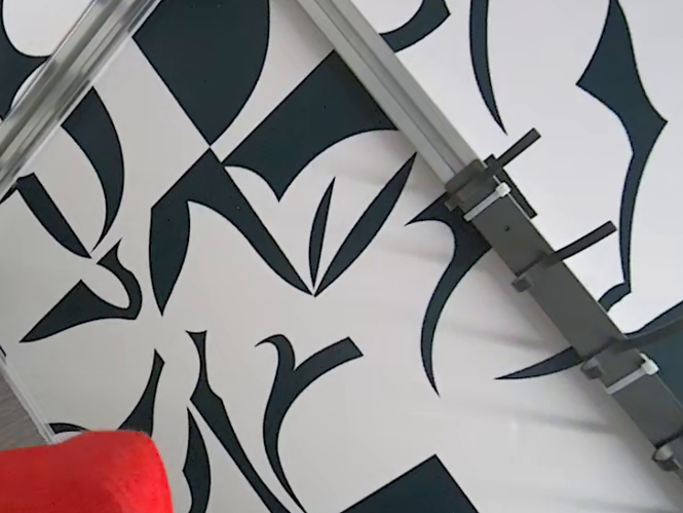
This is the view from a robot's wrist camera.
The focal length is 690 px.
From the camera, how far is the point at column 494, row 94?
0.613 metres
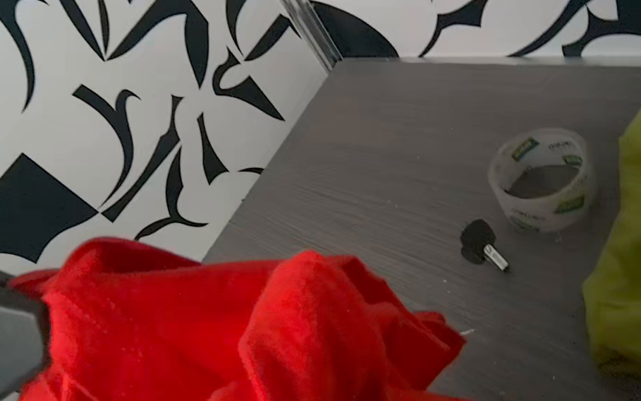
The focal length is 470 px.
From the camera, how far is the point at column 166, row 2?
0.706 metres
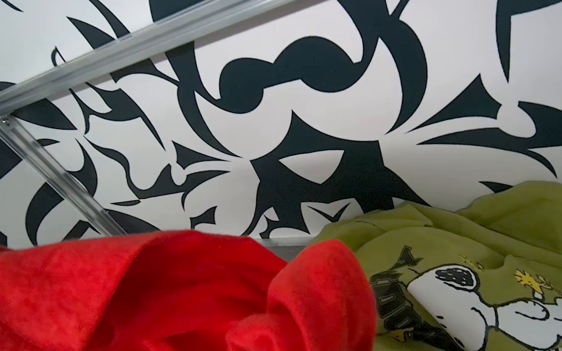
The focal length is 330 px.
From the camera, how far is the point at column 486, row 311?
0.299 metres
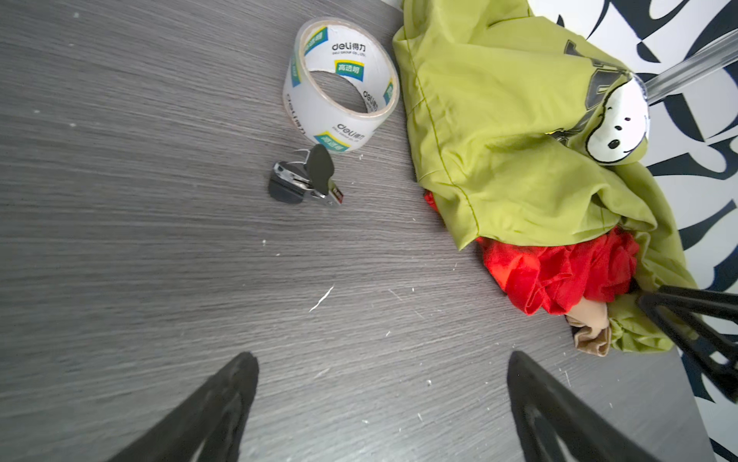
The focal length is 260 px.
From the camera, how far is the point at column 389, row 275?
0.226 metres
